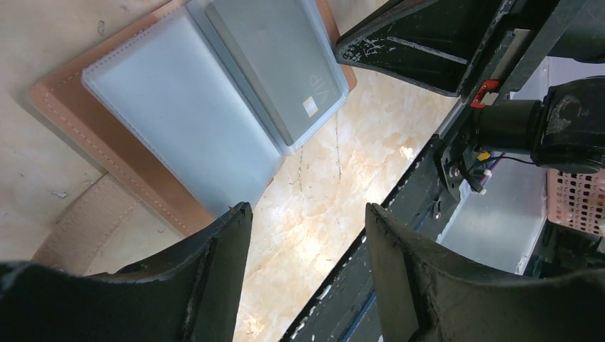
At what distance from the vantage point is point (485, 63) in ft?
0.515

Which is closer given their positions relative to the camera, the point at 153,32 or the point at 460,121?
the point at 153,32

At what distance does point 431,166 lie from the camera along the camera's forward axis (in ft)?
1.113

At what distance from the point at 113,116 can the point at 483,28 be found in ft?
0.585

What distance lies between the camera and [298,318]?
0.242 metres

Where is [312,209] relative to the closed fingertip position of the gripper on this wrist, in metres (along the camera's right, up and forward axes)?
(0.004, -0.010, 0.081)

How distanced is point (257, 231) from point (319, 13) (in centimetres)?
14.2

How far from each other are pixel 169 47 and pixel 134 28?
19 millimetres

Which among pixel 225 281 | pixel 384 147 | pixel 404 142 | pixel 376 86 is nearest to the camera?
pixel 225 281

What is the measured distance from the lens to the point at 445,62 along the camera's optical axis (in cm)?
18.0

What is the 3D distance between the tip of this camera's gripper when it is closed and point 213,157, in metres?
0.051

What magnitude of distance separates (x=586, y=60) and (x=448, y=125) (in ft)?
0.628

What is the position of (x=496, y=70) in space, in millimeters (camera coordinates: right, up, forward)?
(99, 53, 159)

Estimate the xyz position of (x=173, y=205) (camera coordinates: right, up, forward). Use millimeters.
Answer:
(-68, -17, 154)

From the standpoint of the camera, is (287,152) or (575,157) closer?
(287,152)

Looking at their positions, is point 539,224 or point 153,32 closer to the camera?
point 153,32

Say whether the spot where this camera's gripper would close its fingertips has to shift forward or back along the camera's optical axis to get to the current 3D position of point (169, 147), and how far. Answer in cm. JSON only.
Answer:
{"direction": "back", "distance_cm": 2.1}

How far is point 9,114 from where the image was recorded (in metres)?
0.114

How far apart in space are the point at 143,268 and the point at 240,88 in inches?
4.40

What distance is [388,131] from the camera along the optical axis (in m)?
0.276

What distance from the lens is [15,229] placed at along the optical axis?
12.1 centimetres

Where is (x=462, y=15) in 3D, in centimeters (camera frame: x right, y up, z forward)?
(8.1, 8.2, 16.0)

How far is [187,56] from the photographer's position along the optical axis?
0.448ft

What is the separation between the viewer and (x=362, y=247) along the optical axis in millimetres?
280

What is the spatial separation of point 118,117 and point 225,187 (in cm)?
5.5

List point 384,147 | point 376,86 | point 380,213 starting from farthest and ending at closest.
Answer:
point 384,147
point 376,86
point 380,213

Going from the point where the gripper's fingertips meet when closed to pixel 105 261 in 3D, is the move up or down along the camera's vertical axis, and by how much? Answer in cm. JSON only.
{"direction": "down", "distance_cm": 2.3}
